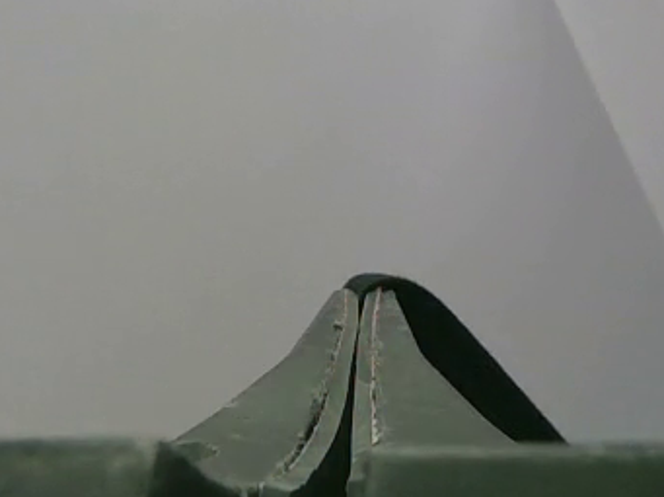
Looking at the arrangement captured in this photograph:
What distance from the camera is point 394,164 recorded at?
0.78 m

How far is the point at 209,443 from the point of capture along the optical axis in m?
0.08

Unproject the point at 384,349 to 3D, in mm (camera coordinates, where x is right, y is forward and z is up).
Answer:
(8, 109, -14)

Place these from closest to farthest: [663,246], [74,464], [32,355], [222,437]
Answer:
[74,464]
[222,437]
[32,355]
[663,246]

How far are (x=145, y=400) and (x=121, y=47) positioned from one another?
33.2 cm

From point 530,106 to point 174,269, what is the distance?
398mm

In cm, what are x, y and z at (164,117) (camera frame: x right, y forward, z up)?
(-15.8, 74.2, 12.5)

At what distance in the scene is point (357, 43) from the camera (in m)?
0.78

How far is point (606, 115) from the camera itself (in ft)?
2.62

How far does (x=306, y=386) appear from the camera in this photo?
0.318 ft

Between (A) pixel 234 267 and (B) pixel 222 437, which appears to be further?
(A) pixel 234 267

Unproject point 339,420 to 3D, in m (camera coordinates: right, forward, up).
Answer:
(0.001, 0.086, -0.019)

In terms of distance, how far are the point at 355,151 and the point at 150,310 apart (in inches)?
9.88

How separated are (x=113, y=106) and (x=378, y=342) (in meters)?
0.67

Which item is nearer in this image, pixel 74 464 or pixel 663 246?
pixel 74 464

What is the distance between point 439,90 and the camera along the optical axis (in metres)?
0.79

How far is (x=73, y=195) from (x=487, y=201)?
1.333 feet

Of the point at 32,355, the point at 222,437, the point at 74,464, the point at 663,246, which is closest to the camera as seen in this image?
the point at 74,464

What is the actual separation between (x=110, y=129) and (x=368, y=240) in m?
0.27

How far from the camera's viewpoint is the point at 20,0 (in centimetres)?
72.2

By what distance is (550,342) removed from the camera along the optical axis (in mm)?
809

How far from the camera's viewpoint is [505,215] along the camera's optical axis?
79.9cm

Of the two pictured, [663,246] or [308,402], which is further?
[663,246]
